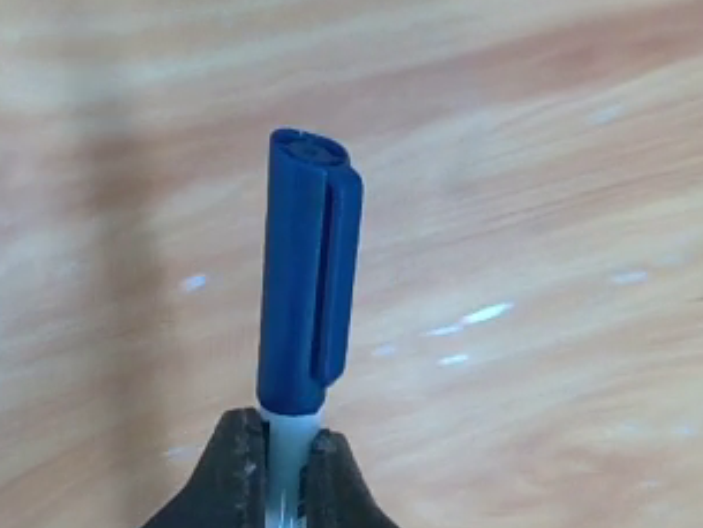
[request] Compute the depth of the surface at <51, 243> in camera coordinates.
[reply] Roughly 7.5 inches.
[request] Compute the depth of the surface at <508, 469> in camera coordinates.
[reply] Roughly 8.9 inches.
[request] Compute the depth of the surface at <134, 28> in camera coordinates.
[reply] Roughly 7.5 inches.
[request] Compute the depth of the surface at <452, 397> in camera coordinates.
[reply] Roughly 8.7 inches.
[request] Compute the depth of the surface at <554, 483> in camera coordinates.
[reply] Roughly 9.1 inches.
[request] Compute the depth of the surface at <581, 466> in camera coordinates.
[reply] Roughly 9.2 inches.
